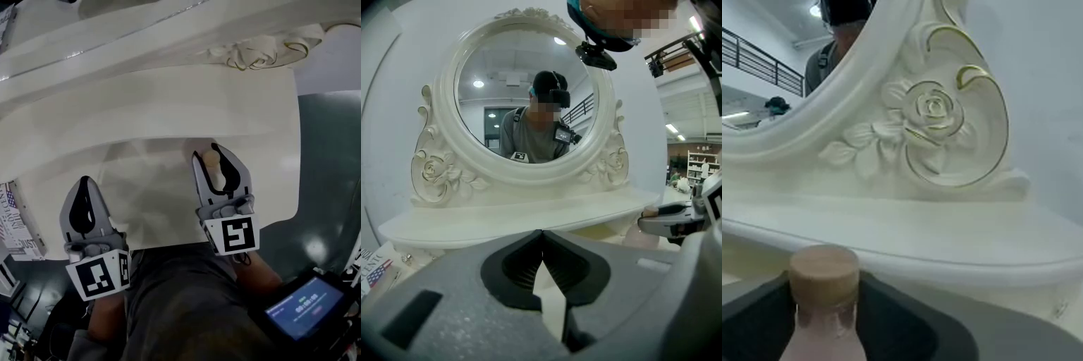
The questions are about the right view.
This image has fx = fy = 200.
Say how far the narrow raised shelf at 930,238 is from the spot at 982,92. Answer: Straight line: 16.1 centimeters.
From the camera's point of view, is the spot at 953,84 more than 10 centimeters away? True or false? Answer: true
I want to know how far the narrow raised shelf at 930,238 is from the camera. Answer: The narrow raised shelf at 930,238 sits about 15.0 centimeters away.
please estimate depth for the spot at 926,169 Answer: Approximately 22.9 centimeters.
How far from the spot at 953,84 is the spot at 962,180? Answer: Around 10.2 centimeters.
Looking at this photo, what's the depth of the spot at 753,65? Answer: It's roughly 318.3 centimeters from the lens.
